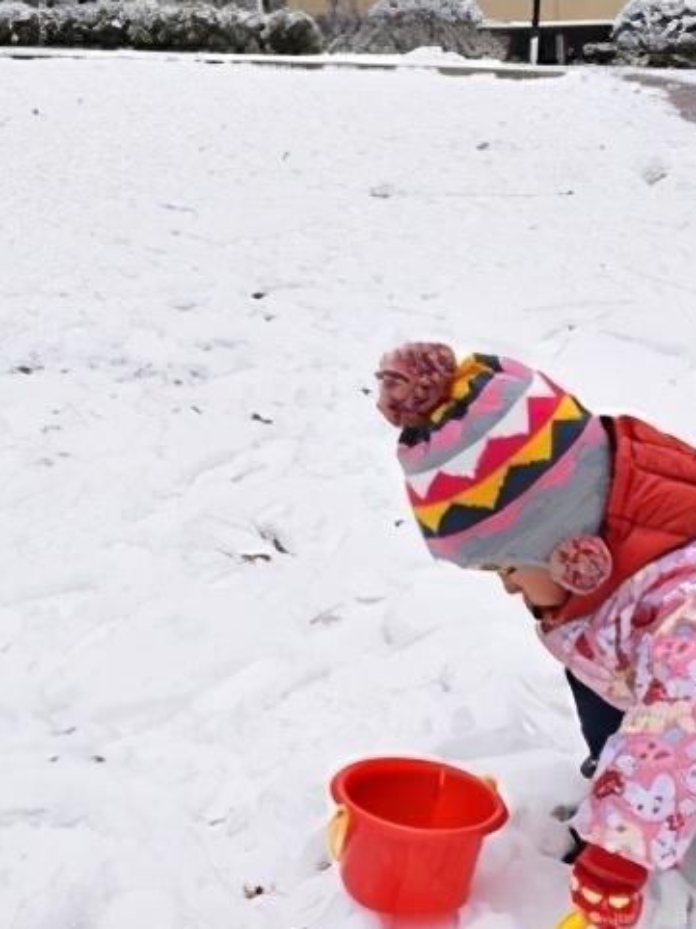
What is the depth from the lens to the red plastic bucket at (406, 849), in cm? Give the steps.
Edges: (329, 822), (506, 822)
True size across the view ≈ 24.6 cm
Apparent size = 506 - 329 = 177 px
Focal length ≈ 1390 px
Distance = focal length · true size / apparent size = 1390 · 24.6 / 177 = 193.2 cm
